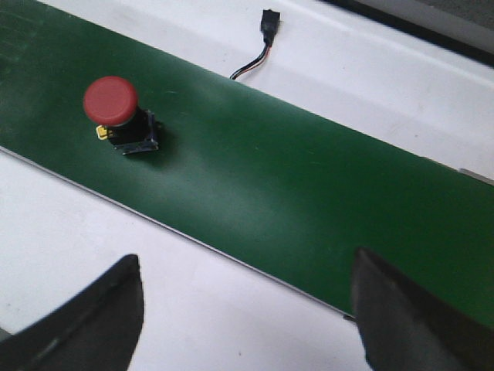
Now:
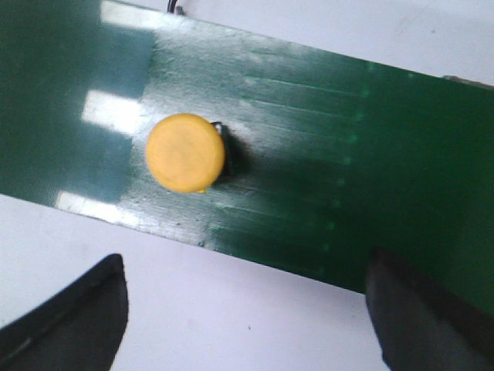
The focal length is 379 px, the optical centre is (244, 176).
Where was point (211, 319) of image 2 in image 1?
[207, 339]
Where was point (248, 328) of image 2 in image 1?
[239, 353]
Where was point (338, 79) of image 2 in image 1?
[344, 145]
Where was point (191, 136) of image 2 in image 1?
moved
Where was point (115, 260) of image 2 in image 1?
on the gripper
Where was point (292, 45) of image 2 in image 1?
[317, 117]
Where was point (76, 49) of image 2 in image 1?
[161, 93]
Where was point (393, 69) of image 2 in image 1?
[384, 144]
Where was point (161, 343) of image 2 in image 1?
[156, 355]
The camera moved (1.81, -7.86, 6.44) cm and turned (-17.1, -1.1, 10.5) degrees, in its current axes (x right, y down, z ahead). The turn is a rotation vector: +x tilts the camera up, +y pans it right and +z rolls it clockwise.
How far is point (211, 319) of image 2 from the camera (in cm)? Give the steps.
Match in image 1: (207, 339)
Lens distortion: small
With the camera's turn undone = (207, 339) rotated by (17.1, 1.1, -10.5) degrees = (235, 220)
Disparity in y = 220 − 319 = -99 px
Pixels from centre = 220 − 176 = 44 px
Depth = (focal length × move down − pixels from centre × move ahead) / disparity = (379 × (-7.86) − 44 × 6.44) / (-99) = (-2978.94 − 283.36) / (-99) = -3262.3 / (-99) = 33.0 cm
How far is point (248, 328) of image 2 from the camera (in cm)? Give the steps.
Match in image 1: (239, 353)
Lens distortion: small
With the camera's turn undone = (239, 353) rotated by (17.1, 1.1, -10.5) degrees = (266, 227)
Disparity in y = 227 − 328 = -101 px
Pixels from centre = 227 − 176 = 51 px
Depth = (focal length × move down − pixels from centre × move ahead) / disparity = (379 × (-7.86) − 51 × 6.44) / (-101) = (-2978.94 − 328.44) / (-101) = -3307.38 / (-101) = 32.7 cm
